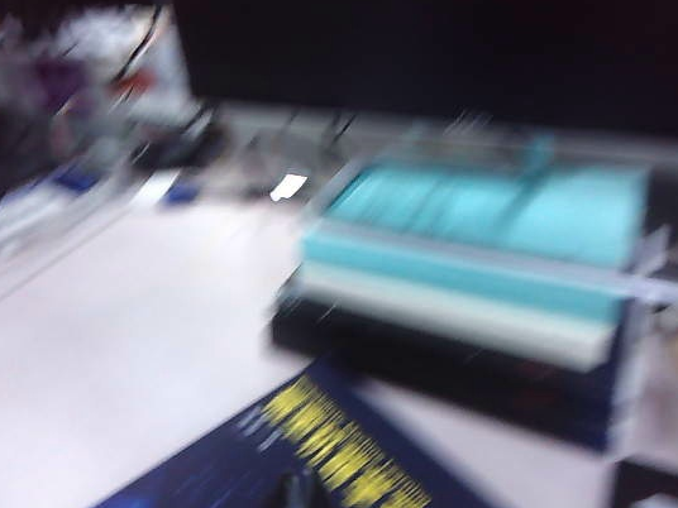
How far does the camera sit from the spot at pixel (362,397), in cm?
43.7 centimeters
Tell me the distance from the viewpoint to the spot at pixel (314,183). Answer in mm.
741 millimeters
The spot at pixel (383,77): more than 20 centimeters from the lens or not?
yes
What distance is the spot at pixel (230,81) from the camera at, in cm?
49.9 centimeters
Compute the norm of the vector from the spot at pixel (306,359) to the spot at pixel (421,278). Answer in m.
0.129 meters
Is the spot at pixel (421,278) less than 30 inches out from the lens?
yes
